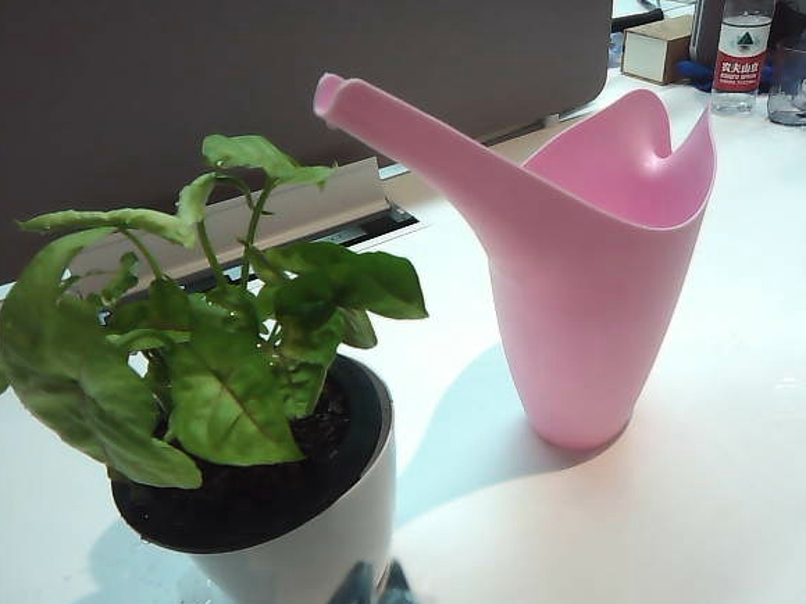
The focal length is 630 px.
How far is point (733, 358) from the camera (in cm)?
52.3
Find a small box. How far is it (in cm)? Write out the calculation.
Pixel: (658, 45)
Edges: (624, 42), (686, 51)
Size in pixels = √((686 - 624)² + (51 - 42)²) = 63 px
True size ≈ 11.5 cm
Depth = focal length · true size / size in pixels = 630 · 11.5 / 63 = 115.0 cm
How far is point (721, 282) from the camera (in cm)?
61.1
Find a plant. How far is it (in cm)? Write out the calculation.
Pixel: (238, 360)
Edges: (70, 210), (305, 416)
Size in pixels = √((305 - 70)² + (416 - 210)²) = 313 px
True size ≈ 12.4 cm
Depth = focal length · true size / size in pixels = 630 · 12.4 / 313 = 25.0 cm
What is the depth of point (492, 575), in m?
0.386
